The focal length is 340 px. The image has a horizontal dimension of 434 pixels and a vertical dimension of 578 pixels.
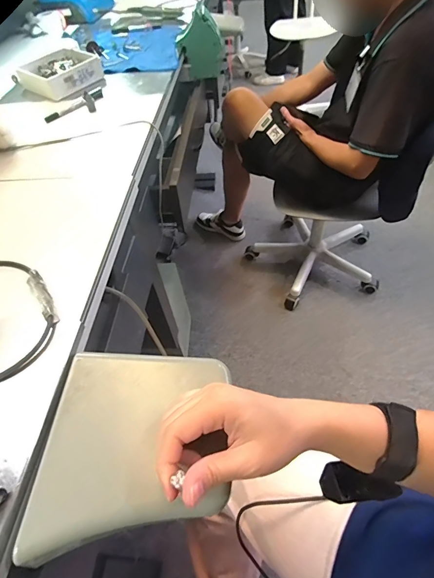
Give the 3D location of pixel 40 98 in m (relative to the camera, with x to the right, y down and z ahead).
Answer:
(-0.400, -0.432, 0.766)

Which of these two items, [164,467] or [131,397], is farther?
[131,397]

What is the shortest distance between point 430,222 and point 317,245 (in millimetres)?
641

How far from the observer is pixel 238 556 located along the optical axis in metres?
0.602

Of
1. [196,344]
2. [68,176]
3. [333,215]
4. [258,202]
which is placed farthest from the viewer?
[258,202]

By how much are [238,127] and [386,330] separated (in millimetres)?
916

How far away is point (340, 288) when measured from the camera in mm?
1422

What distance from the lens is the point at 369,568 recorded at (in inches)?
13.74

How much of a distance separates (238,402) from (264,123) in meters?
0.980

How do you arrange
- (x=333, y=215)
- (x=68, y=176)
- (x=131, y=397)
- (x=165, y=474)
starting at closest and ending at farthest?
(x=165, y=474), (x=131, y=397), (x=68, y=176), (x=333, y=215)

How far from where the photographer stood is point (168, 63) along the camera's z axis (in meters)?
0.789

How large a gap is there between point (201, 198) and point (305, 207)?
0.865 metres

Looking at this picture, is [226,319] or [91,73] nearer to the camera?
[91,73]

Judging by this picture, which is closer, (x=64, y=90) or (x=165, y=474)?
(x=165, y=474)

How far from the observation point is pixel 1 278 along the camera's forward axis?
1.263 ft

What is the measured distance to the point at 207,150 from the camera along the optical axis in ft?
6.319

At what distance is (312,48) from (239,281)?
1.697 meters

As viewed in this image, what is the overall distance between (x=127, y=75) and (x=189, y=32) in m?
0.223

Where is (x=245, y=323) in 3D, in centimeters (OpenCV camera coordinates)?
(11.1, 13.6, 133.7)

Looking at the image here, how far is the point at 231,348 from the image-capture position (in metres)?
1.294

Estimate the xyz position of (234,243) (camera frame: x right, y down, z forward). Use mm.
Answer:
(85, -220, 1652)

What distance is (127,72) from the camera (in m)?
0.769

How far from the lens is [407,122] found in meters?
0.759
